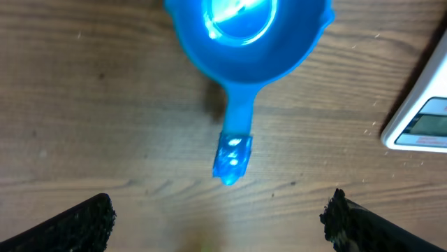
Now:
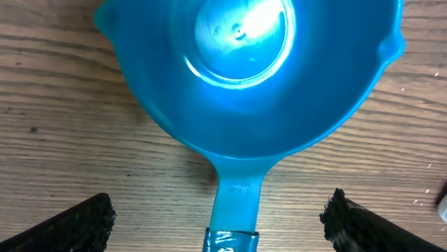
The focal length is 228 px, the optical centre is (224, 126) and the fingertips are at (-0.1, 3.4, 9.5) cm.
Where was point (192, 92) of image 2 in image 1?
[211, 46]
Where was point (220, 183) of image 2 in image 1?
[230, 99]
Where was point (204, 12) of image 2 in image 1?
out of view
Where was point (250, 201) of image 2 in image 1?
[247, 112]
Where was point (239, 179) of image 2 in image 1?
[240, 96]
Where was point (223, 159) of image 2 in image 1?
[231, 83]
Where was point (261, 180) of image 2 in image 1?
[254, 97]
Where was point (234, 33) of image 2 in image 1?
[237, 7]
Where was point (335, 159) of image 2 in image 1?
[307, 99]
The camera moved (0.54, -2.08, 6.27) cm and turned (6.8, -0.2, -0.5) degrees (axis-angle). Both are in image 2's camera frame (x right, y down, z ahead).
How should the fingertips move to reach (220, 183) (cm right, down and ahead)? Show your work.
Match in image 1: (230, 99)
Lens distortion: small
Corrected for the turn = (230, 99) rotated by (-6.8, 0.2, 0.5) degrees = (231, 126)
Disparity in y = 126 - 183 = -57 px
Pixels from centre = 126 - 126 = 0 px
Depth = (focal length · move down - pixels from centre · move ahead) / disparity = (228 · (-2.08) - 0 · 6.27) / (-57) = (-474.24 - 0) / (-57) = -474.24 / (-57) = 8.3 cm
Right of the camera = (x - centre x) · depth / focal length = (220 - 224) · 8.3 / 228 = -0.1 cm
Down from the camera = (y - centre y) · depth / focal length = (183 - 126) · 8.3 / 228 = 2.1 cm
Offset = (right, down, depth) - fingertips = (-0.1, 2.1, 8.3) - (-0.1, 3.4, 9.5) = (0.0, -1.3, -1.2) cm
Between the fingers? maybe
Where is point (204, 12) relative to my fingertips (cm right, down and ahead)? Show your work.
Match in image 1: out of view, so can't triangulate
Depth ≈ 10.5 cm
Right of the camera = (x - centre x) · depth / focal length = (204 - 224) · 10.5 / 228 = -0.9 cm
Down from the camera = (y - centre y) · depth / focal length = (12 - 126) · 10.5 / 228 = -5.2 cm
Offset = (right, down, depth) - fingertips = (-0.9, -5.2, 10.5) - (-0.1, 3.4, 9.5) = (-0.8, -8.6, 1.0) cm
Between the fingers? no
